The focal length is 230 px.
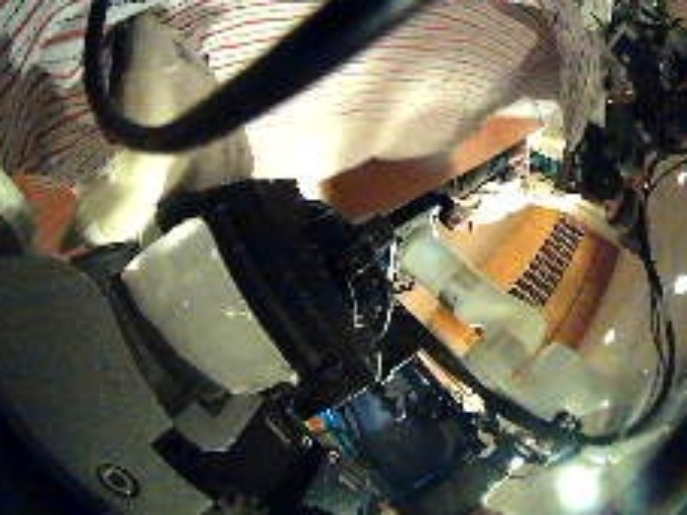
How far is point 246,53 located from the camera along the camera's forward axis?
0.09 metres

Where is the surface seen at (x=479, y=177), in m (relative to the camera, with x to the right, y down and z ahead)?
(0.523, -0.272, 0.752)

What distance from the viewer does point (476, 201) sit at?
0.84 meters

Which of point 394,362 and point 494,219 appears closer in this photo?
point 394,362

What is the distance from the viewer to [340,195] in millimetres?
224

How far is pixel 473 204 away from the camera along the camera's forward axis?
85.3 cm

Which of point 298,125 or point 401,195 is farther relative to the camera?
point 401,195

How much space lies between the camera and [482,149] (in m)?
0.32

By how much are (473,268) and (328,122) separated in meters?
0.39

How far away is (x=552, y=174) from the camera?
776 mm

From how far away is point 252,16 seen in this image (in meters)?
0.07

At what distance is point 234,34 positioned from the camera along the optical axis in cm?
7.7

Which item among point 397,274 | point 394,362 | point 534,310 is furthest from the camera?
point 397,274

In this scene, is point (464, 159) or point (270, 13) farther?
point (464, 159)

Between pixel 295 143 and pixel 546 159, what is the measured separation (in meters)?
1.17

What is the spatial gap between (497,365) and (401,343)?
21.3 cm

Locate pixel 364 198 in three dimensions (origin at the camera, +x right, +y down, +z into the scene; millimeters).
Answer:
(23, -63, 245)

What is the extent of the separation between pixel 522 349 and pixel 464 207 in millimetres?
734

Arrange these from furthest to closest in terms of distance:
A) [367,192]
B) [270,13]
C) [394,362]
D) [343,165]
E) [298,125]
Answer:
[394,362] > [367,192] > [343,165] > [298,125] > [270,13]

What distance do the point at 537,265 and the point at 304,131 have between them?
18.764 feet

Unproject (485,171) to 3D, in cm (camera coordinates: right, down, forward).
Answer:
(55.4, -29.5, 74.8)

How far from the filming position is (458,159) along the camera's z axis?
29.7 cm

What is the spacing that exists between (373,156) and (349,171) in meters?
0.03
